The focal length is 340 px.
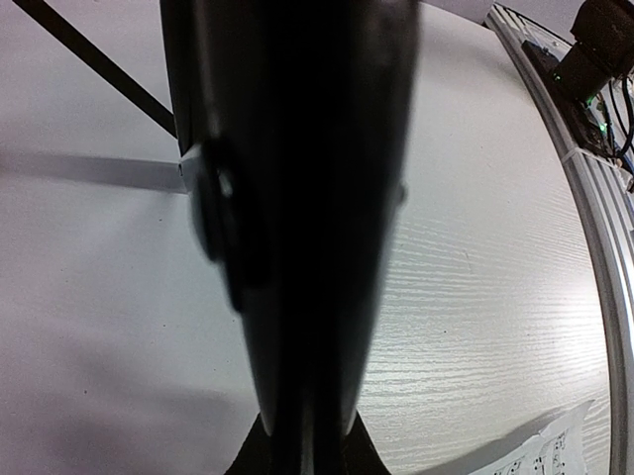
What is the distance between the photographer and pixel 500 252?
20.3 cm

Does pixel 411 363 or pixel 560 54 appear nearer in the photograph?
pixel 411 363

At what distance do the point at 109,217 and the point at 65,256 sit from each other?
33 mm

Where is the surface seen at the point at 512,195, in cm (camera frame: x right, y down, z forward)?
(16.1, -2.9, 23.1)

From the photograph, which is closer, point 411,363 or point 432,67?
point 411,363

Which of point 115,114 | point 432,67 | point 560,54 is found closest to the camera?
point 115,114

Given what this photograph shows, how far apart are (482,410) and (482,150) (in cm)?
19.5

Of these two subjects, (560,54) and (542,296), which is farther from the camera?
(560,54)

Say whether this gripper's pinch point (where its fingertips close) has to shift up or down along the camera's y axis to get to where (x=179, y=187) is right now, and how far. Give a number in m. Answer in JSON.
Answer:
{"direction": "up", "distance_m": 0.078}

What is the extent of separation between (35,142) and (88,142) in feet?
0.152

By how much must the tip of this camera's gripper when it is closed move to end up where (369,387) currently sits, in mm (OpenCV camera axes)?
(30, 23, 59)

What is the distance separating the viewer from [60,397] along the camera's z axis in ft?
0.390

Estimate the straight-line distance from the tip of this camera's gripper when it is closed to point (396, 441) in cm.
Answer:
8.3

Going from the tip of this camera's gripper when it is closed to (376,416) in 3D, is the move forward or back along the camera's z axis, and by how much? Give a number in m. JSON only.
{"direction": "forward", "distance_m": 0.053}

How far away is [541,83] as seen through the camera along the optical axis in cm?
31.7

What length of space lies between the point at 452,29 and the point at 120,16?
1.248 feet

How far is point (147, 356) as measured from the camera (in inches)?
5.45

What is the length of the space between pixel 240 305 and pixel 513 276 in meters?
0.176

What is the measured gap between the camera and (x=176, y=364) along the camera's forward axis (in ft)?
0.459

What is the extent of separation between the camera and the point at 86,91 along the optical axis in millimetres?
200

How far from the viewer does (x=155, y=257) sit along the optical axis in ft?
0.525

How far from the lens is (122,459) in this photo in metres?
0.114

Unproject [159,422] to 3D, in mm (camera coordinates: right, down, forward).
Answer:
(-67, 86, 126)

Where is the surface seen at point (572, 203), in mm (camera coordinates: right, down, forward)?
(247, -27, 247)

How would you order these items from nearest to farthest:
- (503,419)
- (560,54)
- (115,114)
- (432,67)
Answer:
(503,419)
(115,114)
(432,67)
(560,54)

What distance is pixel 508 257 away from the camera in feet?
0.666

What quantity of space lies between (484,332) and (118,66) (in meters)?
0.320
